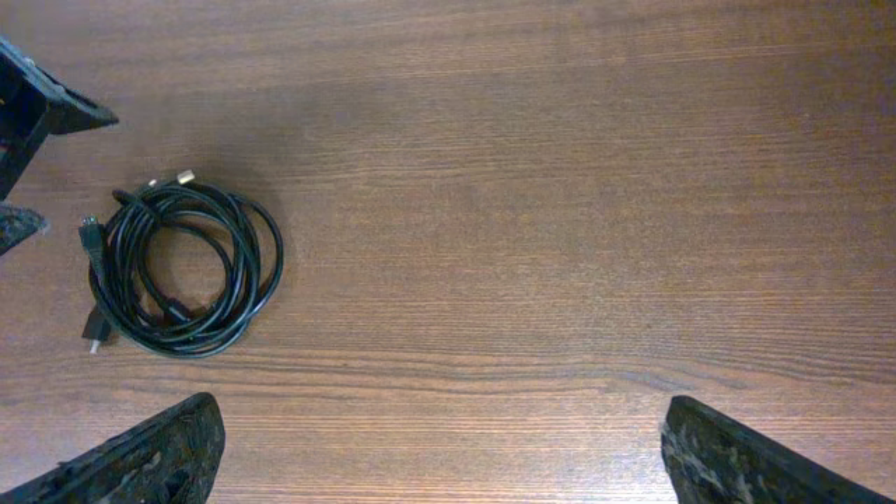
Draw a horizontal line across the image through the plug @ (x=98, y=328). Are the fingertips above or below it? below
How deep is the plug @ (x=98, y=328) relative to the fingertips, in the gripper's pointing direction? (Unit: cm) 23cm
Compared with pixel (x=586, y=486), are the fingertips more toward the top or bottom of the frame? top
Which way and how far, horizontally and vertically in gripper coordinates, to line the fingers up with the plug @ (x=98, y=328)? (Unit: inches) left by 11in, down by 5in
